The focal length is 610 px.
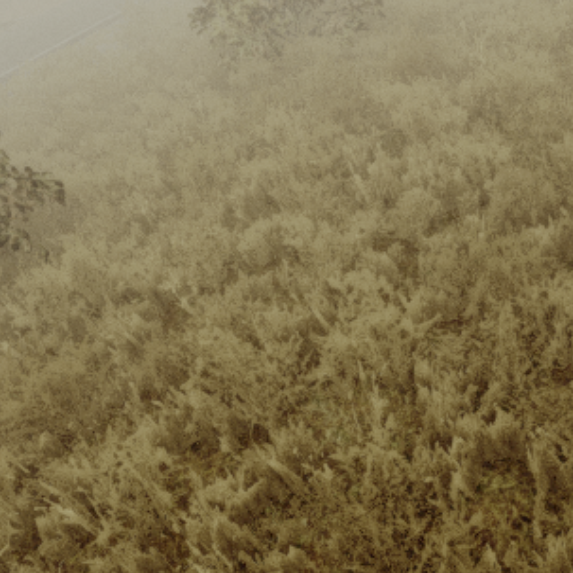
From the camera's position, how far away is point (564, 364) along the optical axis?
3477 mm

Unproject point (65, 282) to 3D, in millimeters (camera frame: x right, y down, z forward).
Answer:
(-1754, -52, 4902)

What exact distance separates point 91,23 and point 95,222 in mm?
12916

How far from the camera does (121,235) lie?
6.36 m

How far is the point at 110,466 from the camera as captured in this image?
11.0 ft

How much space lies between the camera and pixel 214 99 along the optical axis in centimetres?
782

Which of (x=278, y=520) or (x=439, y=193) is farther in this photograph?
(x=439, y=193)

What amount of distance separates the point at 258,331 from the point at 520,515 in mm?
1914

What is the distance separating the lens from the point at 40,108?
35.8ft

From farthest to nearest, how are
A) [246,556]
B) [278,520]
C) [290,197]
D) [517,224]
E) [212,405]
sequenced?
[290,197], [517,224], [212,405], [278,520], [246,556]

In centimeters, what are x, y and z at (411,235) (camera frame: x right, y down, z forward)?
(101, -43, 482)

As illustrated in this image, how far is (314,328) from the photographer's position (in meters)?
4.20

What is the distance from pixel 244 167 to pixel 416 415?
10.3ft

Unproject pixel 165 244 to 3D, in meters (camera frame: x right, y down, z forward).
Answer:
(-1.08, -0.40, 5.50)

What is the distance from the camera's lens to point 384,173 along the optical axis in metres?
5.06

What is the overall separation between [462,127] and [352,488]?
141 inches

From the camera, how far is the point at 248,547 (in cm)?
321

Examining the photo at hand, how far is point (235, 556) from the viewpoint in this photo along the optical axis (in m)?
3.26

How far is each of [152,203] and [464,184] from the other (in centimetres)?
327

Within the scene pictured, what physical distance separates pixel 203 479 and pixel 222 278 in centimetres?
191

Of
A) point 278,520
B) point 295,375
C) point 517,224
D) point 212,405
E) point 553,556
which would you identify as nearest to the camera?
point 553,556

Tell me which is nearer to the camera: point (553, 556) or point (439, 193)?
point (553, 556)
